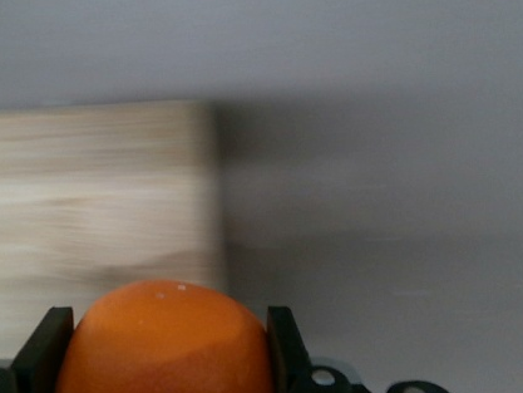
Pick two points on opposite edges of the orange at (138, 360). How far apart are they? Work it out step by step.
Actual size: about 5.8 cm
Edge pixels: (64, 360), (269, 360)
Apparent size = 269 - 64 = 205 px
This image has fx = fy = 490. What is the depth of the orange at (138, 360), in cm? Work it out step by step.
Distance = focal length * actual size / apparent size = 490 * 5.8 / 205 = 13.9 cm
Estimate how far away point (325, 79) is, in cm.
19.6
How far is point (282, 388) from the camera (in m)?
0.122
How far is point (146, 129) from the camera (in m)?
0.186
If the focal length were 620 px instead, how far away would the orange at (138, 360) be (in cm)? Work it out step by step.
Distance = focal length * actual size / apparent size = 620 * 5.8 / 205 = 17.5 cm
